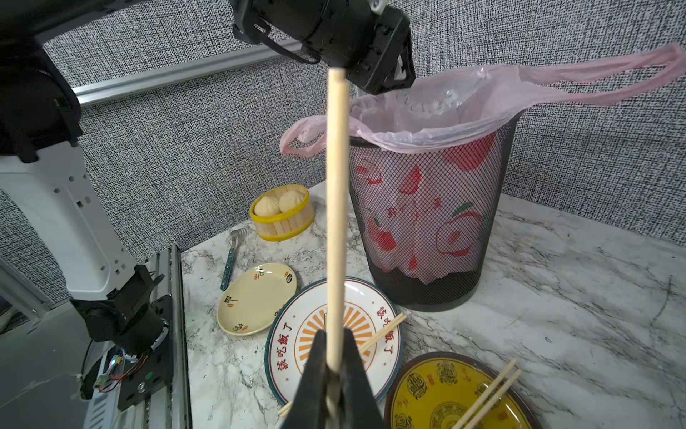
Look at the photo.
(1) Check if the green-handled fork located at (230, 260) is closer to camera than the yellow plate located at (431, 392).
Solution: Nope
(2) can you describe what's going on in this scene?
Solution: a robot setup is working over a white marbled surface with a few plates, some chopsticks, a fork and a small round steamer of buns. a dark mesh bin with a pink liner stands at the back, and a gripper is at the bottom of the view with a pale stick in front of it. grey woven-looking panels cover the background.
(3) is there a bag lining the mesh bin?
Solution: yes, there is
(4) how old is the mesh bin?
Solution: i can't tell its age from a photo.
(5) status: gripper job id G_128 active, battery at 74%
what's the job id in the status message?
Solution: the job id is G_128.
